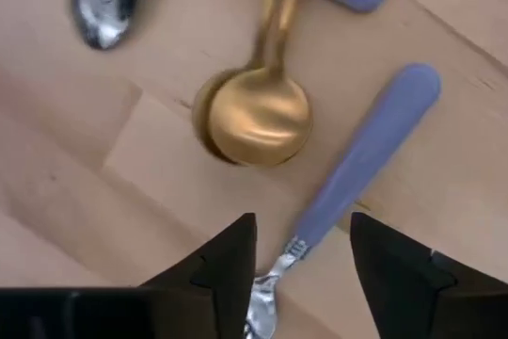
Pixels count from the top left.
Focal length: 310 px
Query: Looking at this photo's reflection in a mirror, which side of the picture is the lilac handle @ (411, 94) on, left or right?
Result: left
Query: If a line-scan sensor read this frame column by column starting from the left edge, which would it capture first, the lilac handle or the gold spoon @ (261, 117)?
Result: the gold spoon
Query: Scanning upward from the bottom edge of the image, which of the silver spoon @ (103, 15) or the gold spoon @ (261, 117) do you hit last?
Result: the silver spoon
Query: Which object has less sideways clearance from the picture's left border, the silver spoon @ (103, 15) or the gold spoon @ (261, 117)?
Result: the silver spoon
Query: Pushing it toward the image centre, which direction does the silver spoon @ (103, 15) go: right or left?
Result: right
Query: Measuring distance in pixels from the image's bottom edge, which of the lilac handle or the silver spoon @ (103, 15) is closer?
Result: the lilac handle
